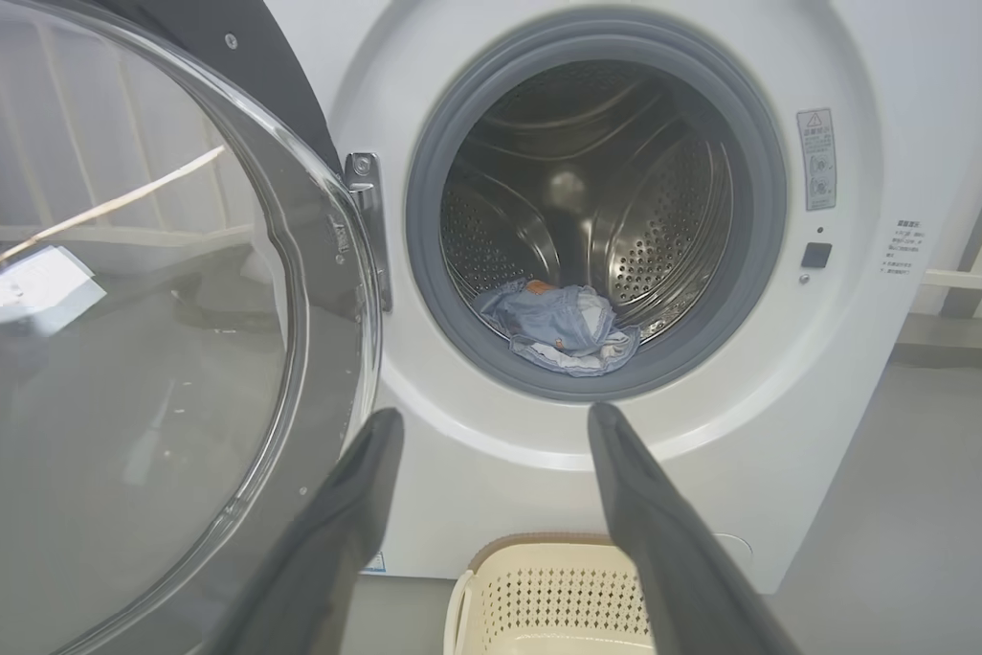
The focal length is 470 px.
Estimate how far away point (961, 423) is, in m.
1.075
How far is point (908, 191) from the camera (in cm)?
37.6
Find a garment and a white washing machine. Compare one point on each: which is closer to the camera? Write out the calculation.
Garment: pixel (552, 319), depth ≈ 55.4 cm
White washing machine: pixel (604, 159), depth ≈ 72.7 cm
Compare the depths: 55.4 < 72.7
Closer to the camera: garment
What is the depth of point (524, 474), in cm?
53.3
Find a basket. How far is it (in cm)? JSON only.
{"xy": [548, 619], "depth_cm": 58.9}
